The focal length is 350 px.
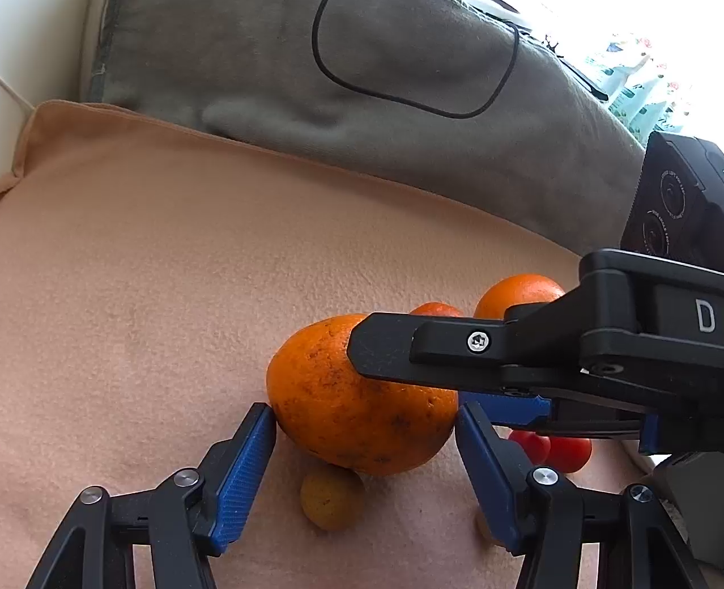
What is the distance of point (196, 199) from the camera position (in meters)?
0.208

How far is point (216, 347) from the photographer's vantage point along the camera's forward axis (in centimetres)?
14.8

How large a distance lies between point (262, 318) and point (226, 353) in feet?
0.091

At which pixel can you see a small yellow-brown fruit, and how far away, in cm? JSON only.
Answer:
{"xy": [331, 497], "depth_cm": 10.7}

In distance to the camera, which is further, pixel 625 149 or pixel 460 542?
pixel 625 149

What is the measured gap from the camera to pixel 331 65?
0.712 feet

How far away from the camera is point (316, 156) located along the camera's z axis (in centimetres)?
26.9

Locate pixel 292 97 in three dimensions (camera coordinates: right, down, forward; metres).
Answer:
(-0.055, -0.157, 0.241)

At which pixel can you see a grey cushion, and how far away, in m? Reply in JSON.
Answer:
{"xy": [373, 83], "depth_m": 0.231}

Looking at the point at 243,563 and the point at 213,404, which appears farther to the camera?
the point at 213,404

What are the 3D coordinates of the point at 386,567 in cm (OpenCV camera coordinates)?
(0.9, 10.7, 10.6)

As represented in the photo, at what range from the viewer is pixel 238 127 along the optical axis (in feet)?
0.819

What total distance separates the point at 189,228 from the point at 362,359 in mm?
152

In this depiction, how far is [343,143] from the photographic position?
26.2cm

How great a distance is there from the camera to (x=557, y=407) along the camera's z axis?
0.121 m

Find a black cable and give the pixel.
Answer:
[407,102]

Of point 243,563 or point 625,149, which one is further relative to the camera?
point 625,149

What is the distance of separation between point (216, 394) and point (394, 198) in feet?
0.740

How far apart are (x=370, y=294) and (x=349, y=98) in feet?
0.521

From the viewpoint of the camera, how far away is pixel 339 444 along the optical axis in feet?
0.330
